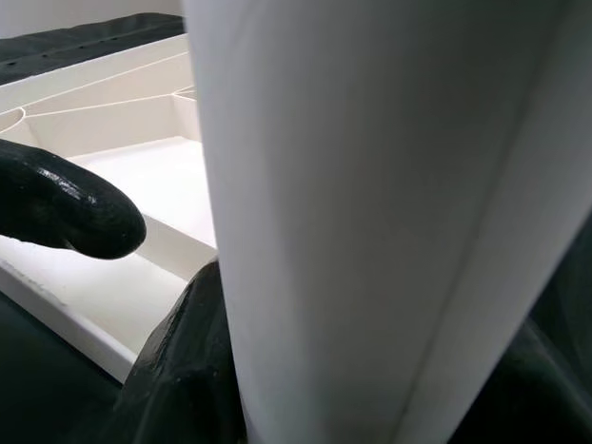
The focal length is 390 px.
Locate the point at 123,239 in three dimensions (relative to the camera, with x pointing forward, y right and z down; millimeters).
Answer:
(95, -43, 4)

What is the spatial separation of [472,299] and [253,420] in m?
0.04

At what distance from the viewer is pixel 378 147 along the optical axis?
46mm

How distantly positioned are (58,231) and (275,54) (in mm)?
78

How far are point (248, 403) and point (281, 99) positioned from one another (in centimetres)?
4.6

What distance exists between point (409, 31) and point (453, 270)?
3.1 centimetres

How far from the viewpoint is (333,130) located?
0.05 m

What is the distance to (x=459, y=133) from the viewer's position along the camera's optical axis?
0.04 meters

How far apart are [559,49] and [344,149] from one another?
25 millimetres

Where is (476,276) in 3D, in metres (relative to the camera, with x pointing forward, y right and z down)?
(0.054, 0.025, 0.008)

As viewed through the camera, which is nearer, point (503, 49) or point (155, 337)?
point (503, 49)

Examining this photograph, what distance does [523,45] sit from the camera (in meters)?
0.04

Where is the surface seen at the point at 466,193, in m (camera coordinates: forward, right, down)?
(0.048, 0.021, -0.004)

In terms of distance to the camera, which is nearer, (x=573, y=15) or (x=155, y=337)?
(x=573, y=15)

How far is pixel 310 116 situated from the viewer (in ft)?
0.15

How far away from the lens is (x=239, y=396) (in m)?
0.06

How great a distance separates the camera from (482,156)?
4.6cm

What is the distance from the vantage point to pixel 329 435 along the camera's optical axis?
0.06 metres

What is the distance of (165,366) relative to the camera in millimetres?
57
